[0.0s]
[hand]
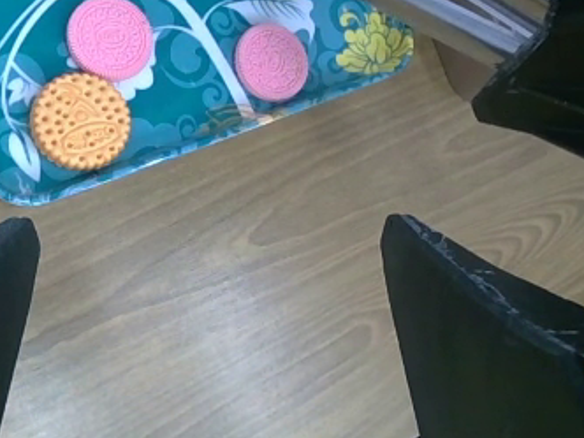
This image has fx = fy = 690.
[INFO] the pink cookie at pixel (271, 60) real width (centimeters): 4.4
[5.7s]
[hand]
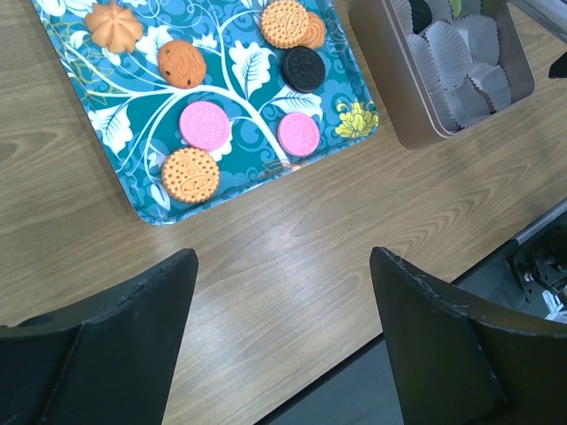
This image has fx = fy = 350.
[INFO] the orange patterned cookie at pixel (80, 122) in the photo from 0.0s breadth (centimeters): 4.8
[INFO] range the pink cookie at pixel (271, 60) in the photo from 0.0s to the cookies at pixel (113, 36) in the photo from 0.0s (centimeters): 9.1
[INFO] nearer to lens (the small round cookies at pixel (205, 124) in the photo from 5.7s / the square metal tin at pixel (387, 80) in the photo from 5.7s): small round cookies
